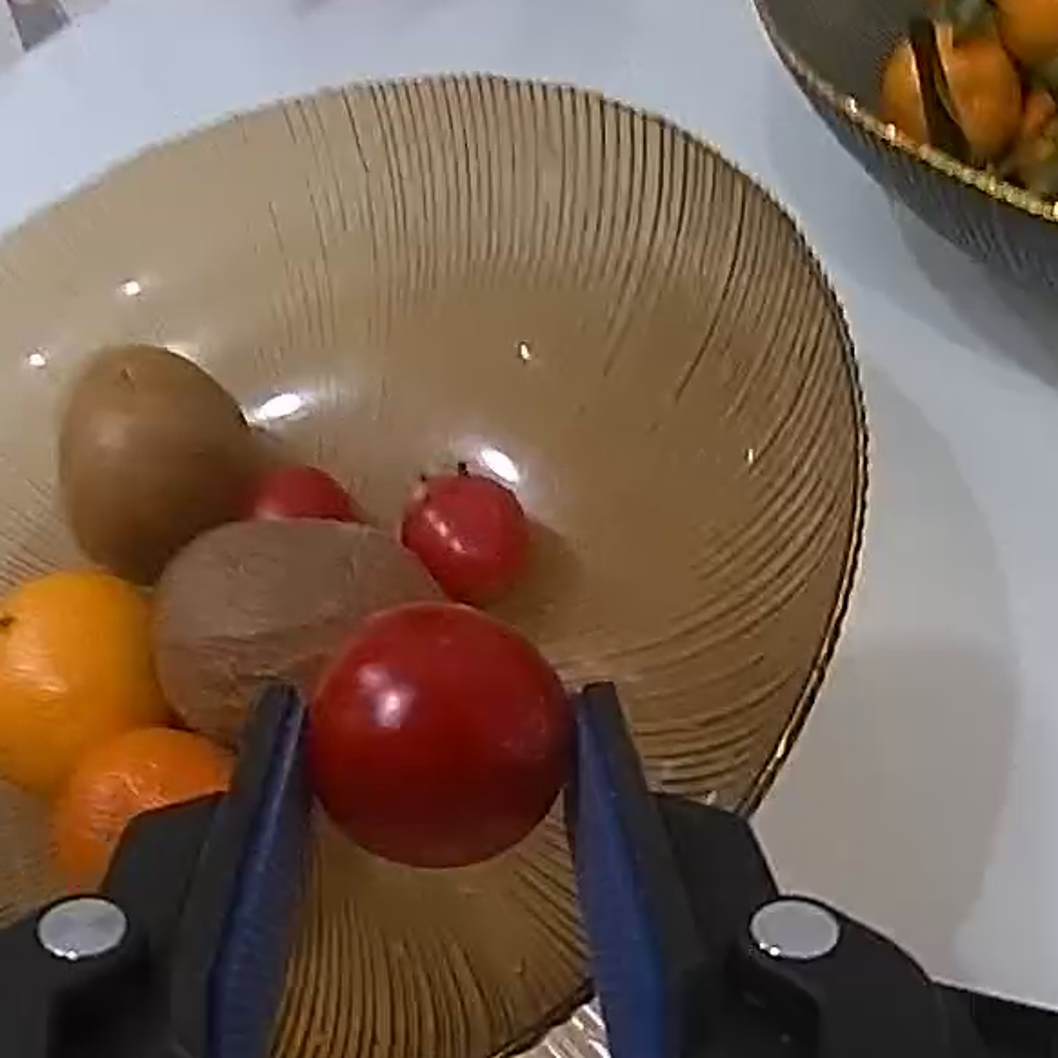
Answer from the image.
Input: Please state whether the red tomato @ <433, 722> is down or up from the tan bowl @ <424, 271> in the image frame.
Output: down
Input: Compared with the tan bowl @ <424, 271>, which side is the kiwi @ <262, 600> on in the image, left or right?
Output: left
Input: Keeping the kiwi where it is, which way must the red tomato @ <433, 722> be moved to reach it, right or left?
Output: left
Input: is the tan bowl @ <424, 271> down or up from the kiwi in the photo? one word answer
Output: up
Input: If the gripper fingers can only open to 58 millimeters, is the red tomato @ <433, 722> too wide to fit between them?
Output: No
